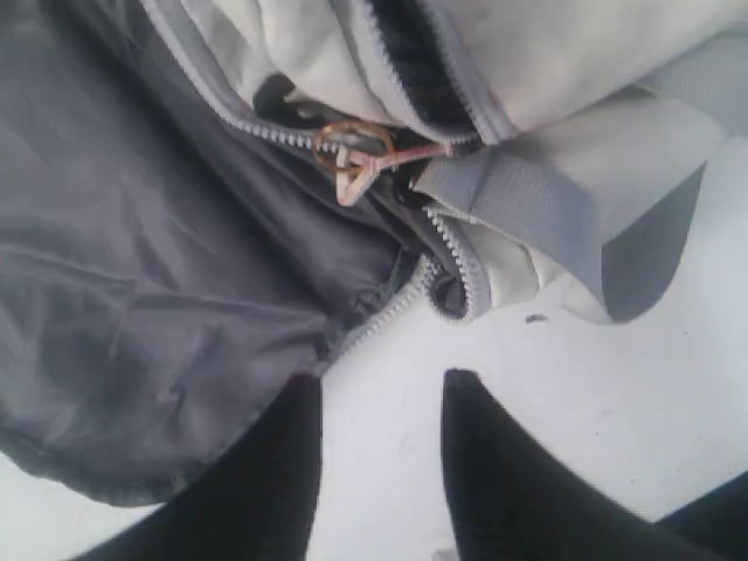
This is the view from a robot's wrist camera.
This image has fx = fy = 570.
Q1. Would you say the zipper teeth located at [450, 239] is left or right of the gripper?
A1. right

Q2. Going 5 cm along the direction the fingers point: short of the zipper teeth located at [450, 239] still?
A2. yes

